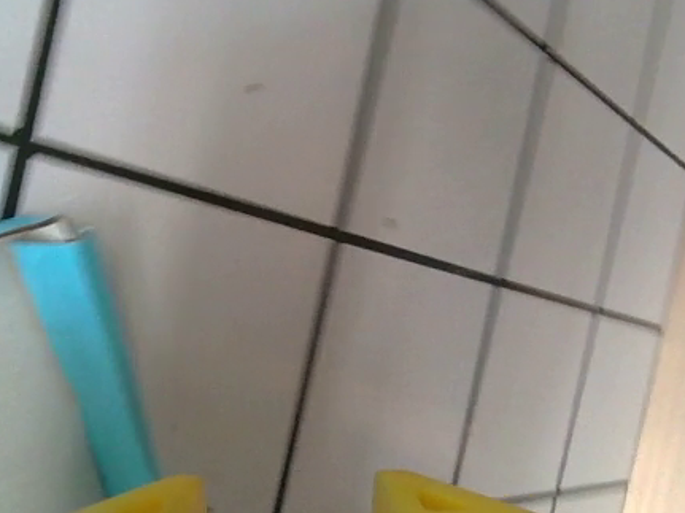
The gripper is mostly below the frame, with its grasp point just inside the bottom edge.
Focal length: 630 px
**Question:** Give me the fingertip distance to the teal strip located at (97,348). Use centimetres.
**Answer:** The distance separating the teal strip located at (97,348) from the fingertips is 6.5 cm.

